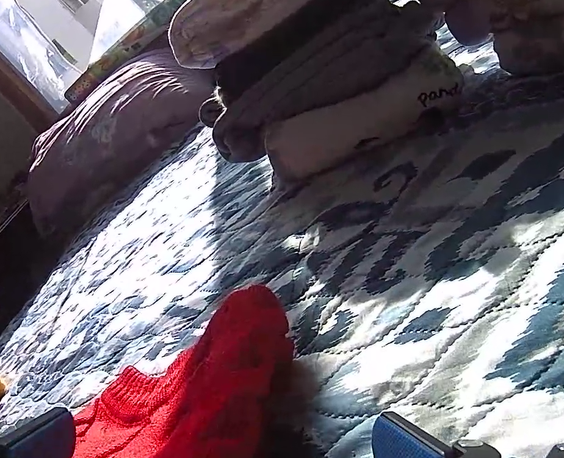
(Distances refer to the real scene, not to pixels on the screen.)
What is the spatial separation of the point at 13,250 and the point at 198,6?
152.9 cm

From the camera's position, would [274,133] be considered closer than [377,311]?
No

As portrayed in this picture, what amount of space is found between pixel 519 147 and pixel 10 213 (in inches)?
75.83

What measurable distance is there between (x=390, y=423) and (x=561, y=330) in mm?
95

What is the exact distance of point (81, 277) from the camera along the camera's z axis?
2.616ft

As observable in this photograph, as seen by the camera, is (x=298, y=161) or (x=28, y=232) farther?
(x=28, y=232)

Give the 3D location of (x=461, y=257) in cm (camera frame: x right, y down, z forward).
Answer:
(9.8, 1.3, 23.3)

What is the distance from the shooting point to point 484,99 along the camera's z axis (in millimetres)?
351

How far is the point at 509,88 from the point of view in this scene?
0.340 m

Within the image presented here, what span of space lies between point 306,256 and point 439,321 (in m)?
0.147

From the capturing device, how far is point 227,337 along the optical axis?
0.223m

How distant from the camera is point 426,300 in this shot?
225 mm

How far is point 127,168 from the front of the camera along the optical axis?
4.303 feet

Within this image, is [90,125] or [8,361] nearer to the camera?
[8,361]

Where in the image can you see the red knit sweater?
(181, 430)

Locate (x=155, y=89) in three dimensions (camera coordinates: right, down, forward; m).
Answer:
(-0.366, -0.429, 1.292)

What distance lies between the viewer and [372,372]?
21.0cm

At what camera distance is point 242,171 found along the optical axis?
59.3 centimetres
